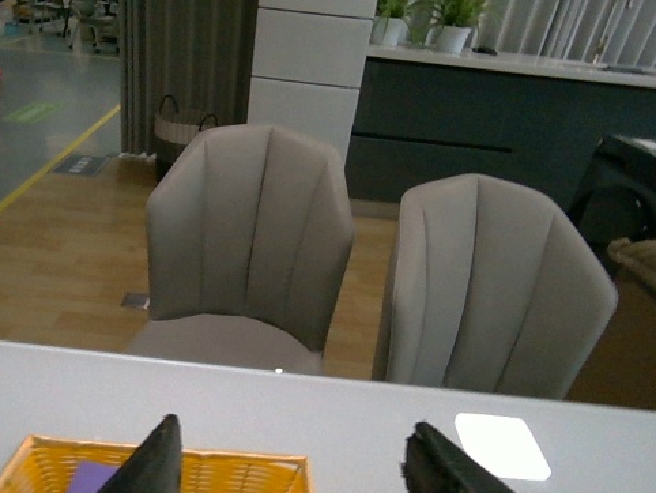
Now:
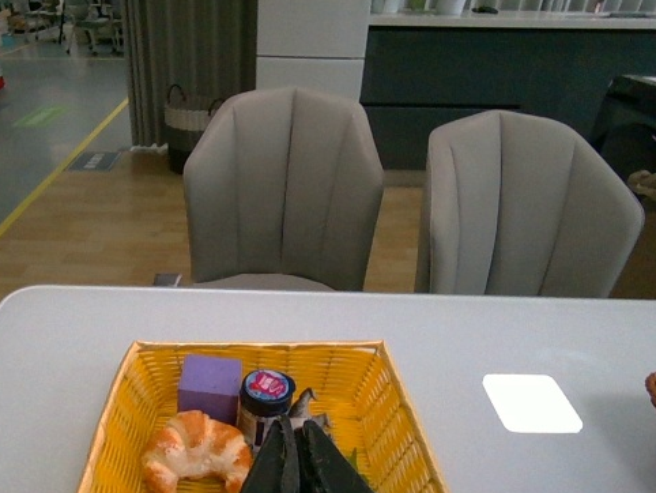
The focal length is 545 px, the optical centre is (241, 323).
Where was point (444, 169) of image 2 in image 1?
[414, 234]
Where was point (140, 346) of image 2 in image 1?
[35, 441]
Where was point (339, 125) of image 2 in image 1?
[313, 172]
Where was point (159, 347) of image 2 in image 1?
[57, 444]
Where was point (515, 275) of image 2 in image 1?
[481, 348]
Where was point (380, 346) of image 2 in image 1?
[302, 463]
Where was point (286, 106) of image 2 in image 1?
[261, 146]
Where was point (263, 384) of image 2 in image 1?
out of view
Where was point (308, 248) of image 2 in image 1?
[272, 295]
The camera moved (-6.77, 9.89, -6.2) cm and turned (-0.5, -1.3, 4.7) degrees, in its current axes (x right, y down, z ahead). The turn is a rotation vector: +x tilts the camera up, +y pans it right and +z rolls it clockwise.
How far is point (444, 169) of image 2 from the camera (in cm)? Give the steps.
Same point in image 1: (414, 234)
Lens distortion: small
With the camera's turn undone = (414, 234) rotated by (0.5, 1.3, -4.7) degrees = (420, 214)
Shift in y = 214 - 169 = 45 px
Pixels from centre = 214 - 323 = -109 px
Depth = (focal length * move down - pixels from centre * move ahead) / shift = (545 * 9.89 - (-109) * (-6.2)) / 45 = (5390.05 - 675.8) / 45 = 4714.25 / 45 = 104.8 cm
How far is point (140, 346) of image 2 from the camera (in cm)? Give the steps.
Same point in image 1: (35, 441)
Lens distortion: small
With the camera's turn undone = (35, 441) rotated by (0.5, 1.3, -4.7) degrees = (59, 451)
Shift in y = 451 - 346 = 105 px
Pixels from centre = 451 - 323 = 128 px
Depth = (focal length * move down - pixels from centre * move ahead) / shift = (545 * 9.89 - 128 * (-6.2)) / 105 = (5390.05 - (-793.6)) / 105 = 6183.65 / 105 = 58.9 cm
